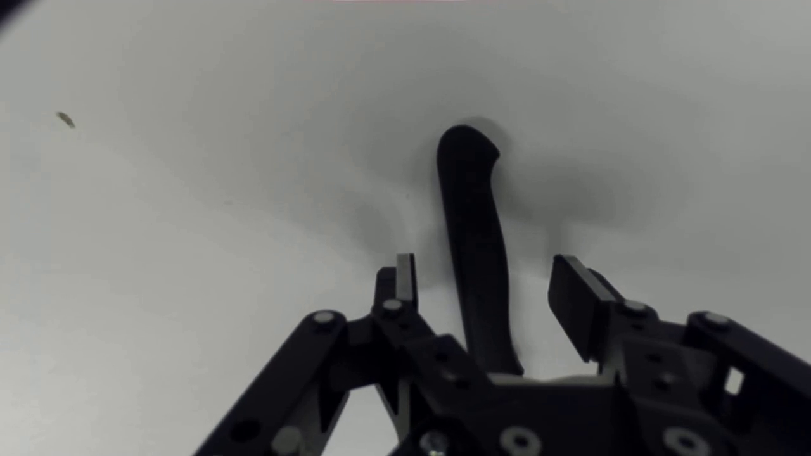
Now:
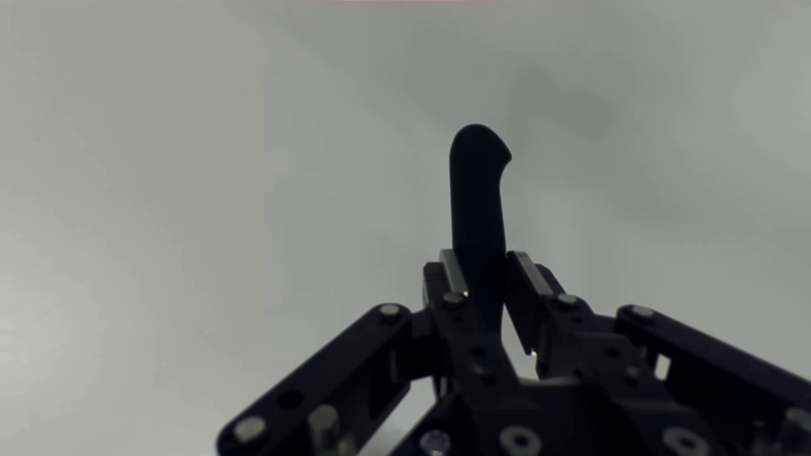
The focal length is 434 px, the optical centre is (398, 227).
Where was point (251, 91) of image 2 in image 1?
[683, 71]
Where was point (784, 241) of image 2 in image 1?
out of view
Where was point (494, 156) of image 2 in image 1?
moved
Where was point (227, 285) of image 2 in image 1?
hidden
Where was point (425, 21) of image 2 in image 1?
out of view
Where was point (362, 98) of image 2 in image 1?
out of view
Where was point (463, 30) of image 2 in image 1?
out of view
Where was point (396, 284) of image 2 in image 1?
out of view
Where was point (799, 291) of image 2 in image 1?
out of view
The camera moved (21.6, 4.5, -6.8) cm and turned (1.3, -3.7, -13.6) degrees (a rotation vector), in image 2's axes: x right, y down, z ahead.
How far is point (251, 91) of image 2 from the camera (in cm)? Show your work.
In image 1: (683, 71)
Lens distortion: small
Without the rotation = (683, 71) rotated by (-1.3, 3.7, 13.6) degrees = (752, 152)
Parallax in x = 752 - 251 = 501 px
Pixels from centre = 752 - 398 = 354 px
Depth = (focal length · move right - pixels from centre · move ahead) / parallax = (434 · 21.6 - 354 · (-6.8)) / 501 = (9374.4 - (-2407.2)) / 501 = 11781.6 / 501 = 23.5 cm
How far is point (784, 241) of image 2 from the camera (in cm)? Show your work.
In image 1: out of view, so can't triangulate
Estimated depth ≈ 23.3 cm
